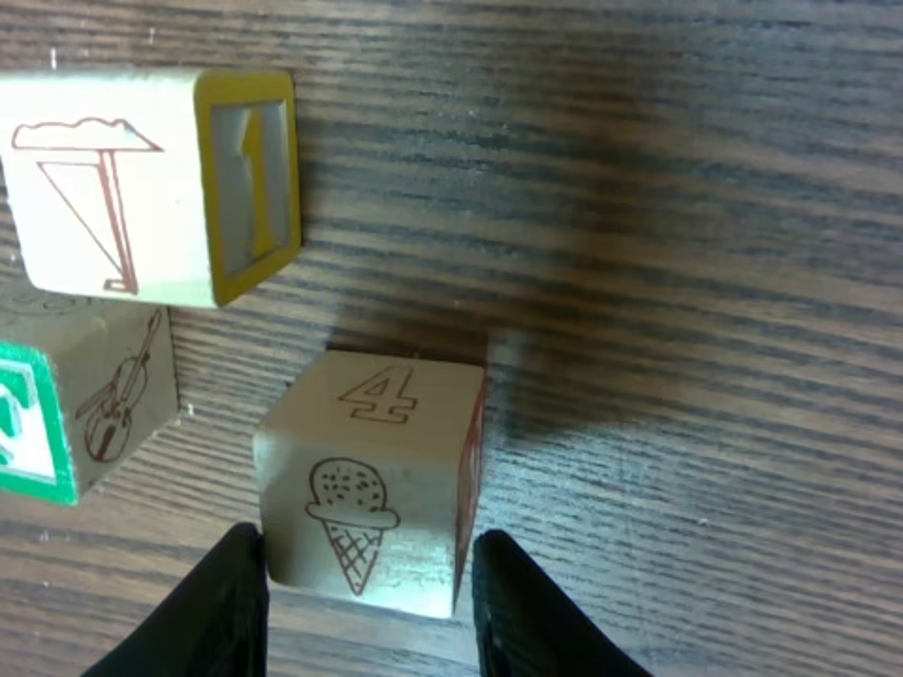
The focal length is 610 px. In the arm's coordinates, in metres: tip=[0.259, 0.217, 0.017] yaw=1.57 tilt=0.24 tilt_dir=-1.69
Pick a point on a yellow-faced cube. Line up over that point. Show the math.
Yellow-faced cube: pixel (138, 179)
Going straight down, the gripper lands at: (384, 560)
Gap right in the image ≈ -0.031 m
Gap up in the image ≈ 0.057 m
Image right, in the arm's axes = (cos(yaw), sin(yaw)) = (cos(1.57), sin(1.57)) = (0.001, 1.000)
Image up, in the arm's axes = (-sin(yaw), cos(yaw)) = (-1.000, 0.001)
Move = gap right × image right + gap up × image up = -0.031 × (0.001, 1.000) + 0.057 × (-1.000, 0.001) = (-0.057, -0.031) m
New position = tip + move = (0.259, 0.217) + (-0.057, -0.031) = (0.202, 0.186) m
Length of the move = √((-0.057)² + (-0.031)²) = 0.065 m
Lined up to begin with (within 0.02 m)? 0.065 ≥ 0.02, so no
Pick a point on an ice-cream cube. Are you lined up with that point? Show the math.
Ice-cream cube: pixel (362, 461)
Going straight down, the gripper lands at: (384, 560)
Gap right in the image ≈ -0.002 m
Gap up in the image ≈ 0.020 m
Image right, in the arm's axes = (cos(yaw), sin(yaw)) = (cos(1.57), sin(1.57)) = (0.001, 1.000)
Image up, in the arm's axes = (-sin(yaw), cos(yaw)) = (-1.000, 0.001)
Move = gap right × image right + gap up × image up = -0.002 × (0.001, 1.000) + 0.020 × (-1.000, 0.001) = (-0.020, -0.002) m
New position = tip + move = (0.259, 0.217) + (-0.020, -0.002) = (0.239, 0.215) m
Length of the move = √((-0.020)² + (-0.002)²) = 0.02010 m
Lined up (within 0.02 m)? 0.02010 ≥ 0.02, so no
